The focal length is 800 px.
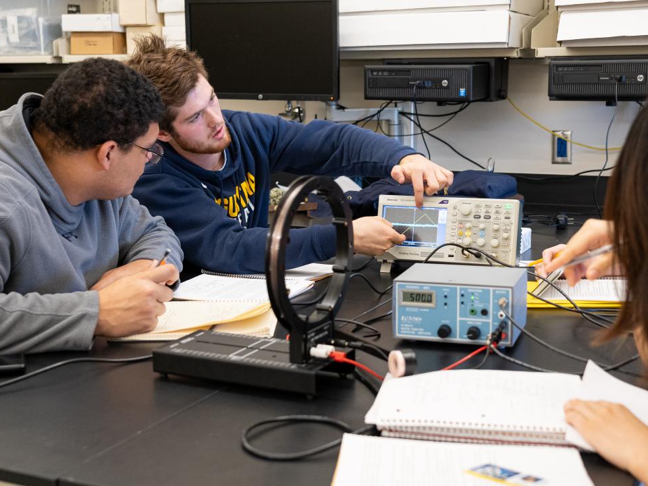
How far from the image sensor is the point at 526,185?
9.90 feet

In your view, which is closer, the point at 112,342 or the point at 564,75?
the point at 112,342

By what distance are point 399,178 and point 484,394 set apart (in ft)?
3.30

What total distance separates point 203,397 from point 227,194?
106 centimetres

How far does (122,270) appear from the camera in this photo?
1.68m

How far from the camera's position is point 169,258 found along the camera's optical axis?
5.88ft

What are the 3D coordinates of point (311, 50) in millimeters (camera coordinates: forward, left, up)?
(2858, 45, 688)

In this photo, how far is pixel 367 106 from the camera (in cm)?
322

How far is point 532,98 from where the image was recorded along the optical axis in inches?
117

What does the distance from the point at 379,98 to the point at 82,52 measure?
132 centimetres

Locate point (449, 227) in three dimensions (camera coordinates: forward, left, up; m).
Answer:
(1.91, -0.30, 0.04)

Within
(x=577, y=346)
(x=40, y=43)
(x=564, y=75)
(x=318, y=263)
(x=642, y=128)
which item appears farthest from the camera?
(x=40, y=43)

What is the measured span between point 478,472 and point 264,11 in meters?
2.34

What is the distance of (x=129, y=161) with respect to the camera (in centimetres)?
157

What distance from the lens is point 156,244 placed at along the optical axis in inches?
71.1

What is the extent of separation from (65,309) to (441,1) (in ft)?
6.03

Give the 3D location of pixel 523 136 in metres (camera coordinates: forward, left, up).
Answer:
(3.01, -0.75, 0.40)

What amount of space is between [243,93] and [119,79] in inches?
59.9

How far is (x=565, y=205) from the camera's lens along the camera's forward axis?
9.68 feet

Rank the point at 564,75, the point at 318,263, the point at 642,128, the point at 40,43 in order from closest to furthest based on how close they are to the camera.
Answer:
the point at 642,128 → the point at 318,263 → the point at 564,75 → the point at 40,43

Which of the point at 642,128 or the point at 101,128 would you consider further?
the point at 101,128

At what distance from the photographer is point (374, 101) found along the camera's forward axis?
318 cm

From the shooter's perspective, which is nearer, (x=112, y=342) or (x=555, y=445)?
(x=555, y=445)
